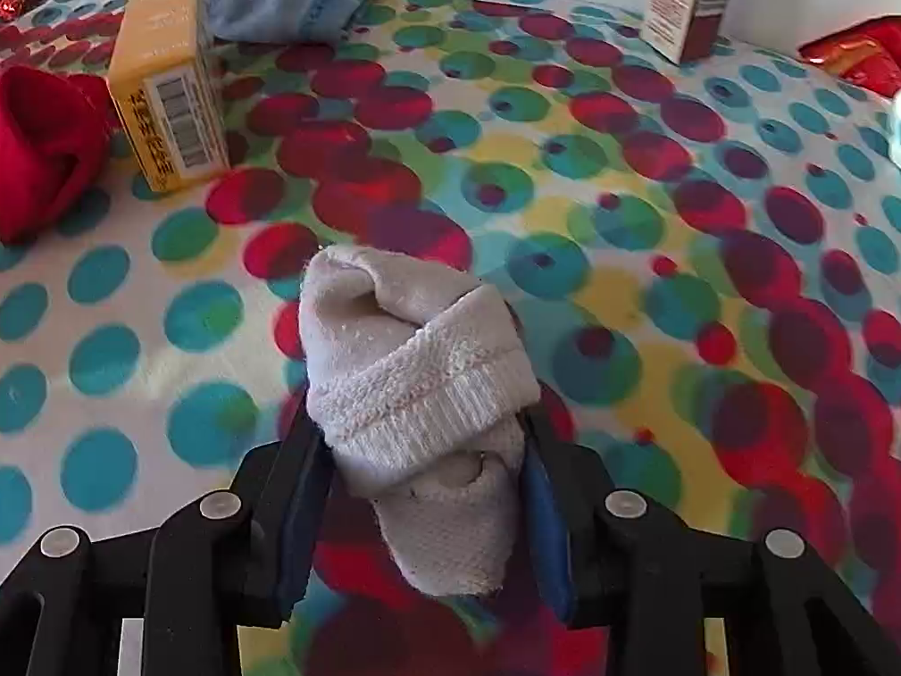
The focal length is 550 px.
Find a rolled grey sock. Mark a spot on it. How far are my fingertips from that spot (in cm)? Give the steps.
Where the fingertips would meet: at (428, 412), depth ≈ 12.9 cm
Rolled grey sock: at (413, 369), depth ≈ 9.6 cm
Forward = object depth − fingertip depth = 9.6 − 12.9 = -3.3 cm
Right of the fingertips ≈ -0.3 cm
Down from the fingertips ≈ -1.7 cm
Distance = √(forward² + right² + down²) = √((-3.3)² + (-0.3)² + (-1.7)²) = 3.7 cm
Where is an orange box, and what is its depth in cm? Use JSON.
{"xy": [170, 84], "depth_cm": 15.1}
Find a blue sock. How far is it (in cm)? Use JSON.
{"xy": [279, 4], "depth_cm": 22.9}
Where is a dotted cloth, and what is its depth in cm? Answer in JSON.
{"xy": [691, 281], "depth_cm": 15.2}
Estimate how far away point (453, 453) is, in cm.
9.2
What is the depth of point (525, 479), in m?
0.094
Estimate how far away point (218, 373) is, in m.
0.137
